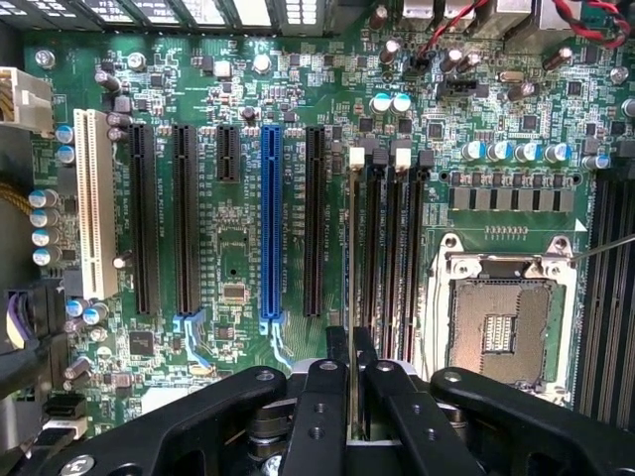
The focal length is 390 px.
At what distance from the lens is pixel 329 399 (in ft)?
0.304

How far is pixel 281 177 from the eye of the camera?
7.21 inches

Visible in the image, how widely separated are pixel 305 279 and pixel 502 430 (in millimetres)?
113

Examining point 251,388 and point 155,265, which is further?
point 155,265

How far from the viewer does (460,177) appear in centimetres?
18.9

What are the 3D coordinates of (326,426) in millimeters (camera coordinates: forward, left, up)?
(80, -2, -38)

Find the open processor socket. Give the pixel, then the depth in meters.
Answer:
(505,322), 0.198 meters

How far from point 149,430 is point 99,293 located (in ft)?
0.389

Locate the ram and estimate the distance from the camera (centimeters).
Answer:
(351, 238), 18.7 centimeters

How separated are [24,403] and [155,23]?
0.631 ft

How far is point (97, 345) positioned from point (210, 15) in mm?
167

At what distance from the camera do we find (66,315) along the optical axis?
19.3 centimetres

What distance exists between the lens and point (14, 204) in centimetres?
18.0

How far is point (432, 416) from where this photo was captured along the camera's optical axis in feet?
0.278

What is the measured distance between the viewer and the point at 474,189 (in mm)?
186

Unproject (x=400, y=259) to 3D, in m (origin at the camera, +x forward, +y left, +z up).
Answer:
(0.192, -0.041, -0.008)

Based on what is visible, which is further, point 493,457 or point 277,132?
point 277,132

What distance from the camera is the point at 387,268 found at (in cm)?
19.2

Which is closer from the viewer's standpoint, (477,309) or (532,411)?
(532,411)
